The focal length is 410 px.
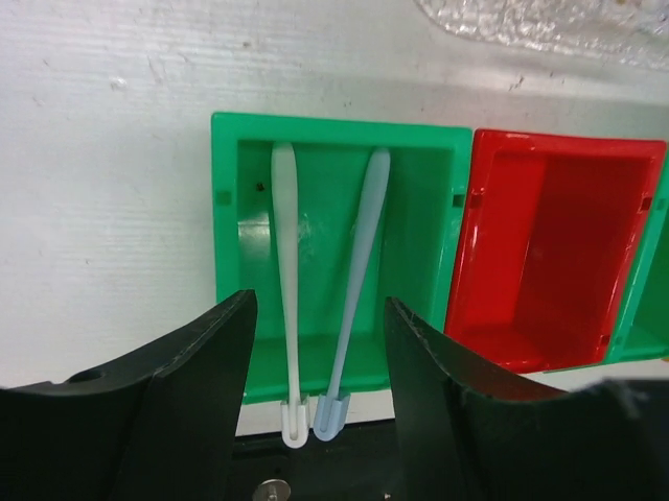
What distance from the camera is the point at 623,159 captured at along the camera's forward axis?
8.77 inches

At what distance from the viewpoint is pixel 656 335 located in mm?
342

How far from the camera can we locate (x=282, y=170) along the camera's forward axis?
9.45 inches

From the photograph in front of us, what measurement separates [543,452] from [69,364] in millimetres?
295

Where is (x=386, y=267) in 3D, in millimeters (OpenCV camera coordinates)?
(36, 8, 278)

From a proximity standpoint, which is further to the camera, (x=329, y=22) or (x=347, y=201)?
(x=347, y=201)

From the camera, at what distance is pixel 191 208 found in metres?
0.249

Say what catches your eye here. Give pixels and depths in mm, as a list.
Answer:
- green bin (235,209): 178 mm
- white toothbrush (284,282): 244 mm
- pale blue toothbrush (361,261): 257 mm
- red bin (554,261): 290 mm

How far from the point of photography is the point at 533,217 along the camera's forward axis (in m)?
0.307

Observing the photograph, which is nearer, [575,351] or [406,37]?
[406,37]

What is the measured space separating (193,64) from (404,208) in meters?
0.144

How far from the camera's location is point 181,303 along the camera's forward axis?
0.874ft

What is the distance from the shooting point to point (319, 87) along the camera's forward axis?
24.4cm

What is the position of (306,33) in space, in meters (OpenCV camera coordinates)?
(-0.015, -0.126, 0.233)

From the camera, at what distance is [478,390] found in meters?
0.065

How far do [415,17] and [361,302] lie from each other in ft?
0.612

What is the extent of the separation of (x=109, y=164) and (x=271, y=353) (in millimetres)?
151

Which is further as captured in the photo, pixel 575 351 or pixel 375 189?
pixel 575 351
